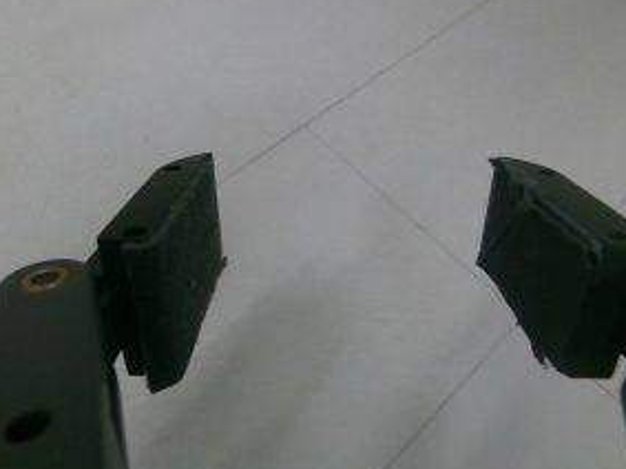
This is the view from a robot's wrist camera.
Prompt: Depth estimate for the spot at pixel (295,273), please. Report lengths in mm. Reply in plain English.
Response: The spot at pixel (295,273) sits 140 millimeters from the camera.

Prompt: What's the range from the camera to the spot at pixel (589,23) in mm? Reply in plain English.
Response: From the viewpoint of this photo, the spot at pixel (589,23) is 196 millimeters away.

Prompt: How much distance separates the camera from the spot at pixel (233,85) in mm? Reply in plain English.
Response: The camera is separated from the spot at pixel (233,85) by 174 millimeters.

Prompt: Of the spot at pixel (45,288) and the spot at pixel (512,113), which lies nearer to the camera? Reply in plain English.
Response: Of the spot at pixel (45,288) and the spot at pixel (512,113), the shallower in depth is the spot at pixel (45,288).

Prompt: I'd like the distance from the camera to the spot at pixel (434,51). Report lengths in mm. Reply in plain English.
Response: The distance between the lens and the spot at pixel (434,51) is 185 millimeters.

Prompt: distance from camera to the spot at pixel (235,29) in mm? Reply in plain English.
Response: Looking through the camera, the spot at pixel (235,29) is about 188 millimeters away.

